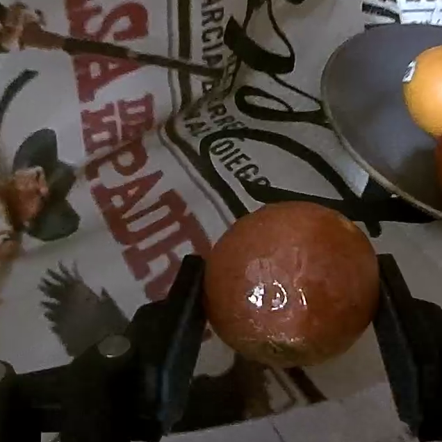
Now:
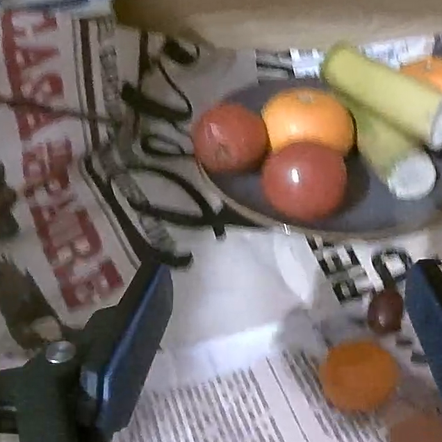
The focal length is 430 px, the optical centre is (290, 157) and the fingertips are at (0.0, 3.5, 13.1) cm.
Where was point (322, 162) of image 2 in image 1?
out of view
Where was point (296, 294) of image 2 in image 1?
out of view
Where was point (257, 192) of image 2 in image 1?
[423, 172]
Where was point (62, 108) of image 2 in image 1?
[143, 52]
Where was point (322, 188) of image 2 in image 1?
out of view
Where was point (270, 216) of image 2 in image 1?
[437, 205]
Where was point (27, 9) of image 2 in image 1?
out of view
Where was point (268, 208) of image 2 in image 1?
[439, 196]
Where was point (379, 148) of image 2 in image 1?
out of view
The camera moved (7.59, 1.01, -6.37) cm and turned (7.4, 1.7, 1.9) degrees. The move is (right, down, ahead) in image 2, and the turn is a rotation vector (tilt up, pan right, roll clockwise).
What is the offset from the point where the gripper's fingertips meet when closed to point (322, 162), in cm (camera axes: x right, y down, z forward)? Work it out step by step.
Match in image 1: out of view, so can't triangulate
Depth by eye ≈ 23.2 cm
Right of the camera = (x − centre x) × depth ÷ focal length = (322 − 290) × 23.2 ÷ 430 = 1.7 cm
Down from the camera = (y − centre y) × depth ÷ focal length = (162 − 157) × 23.2 ÷ 430 = 0.3 cm
From the fingertips = (right, down, depth) − fingertips = (1.7, 0.3, 23.2) − (0.0, 3.5, 13.1) = (1.7, -3.2, 10.1) cm
Between the fingers? no
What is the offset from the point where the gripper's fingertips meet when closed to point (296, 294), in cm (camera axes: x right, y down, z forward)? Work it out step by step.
Match in image 1: out of view, so can't triangulate
Depth by eye ≈ 22.4 cm
Right of the camera ≈ 0.3 cm
Down from the camera ≈ 7.4 cm
From the fingertips = (right, down, depth) − fingertips = (0.3, 7.4, 22.4) − (0.0, 3.5, 13.1) = (0.3, 3.9, 9.3) cm
Between the fingers? no
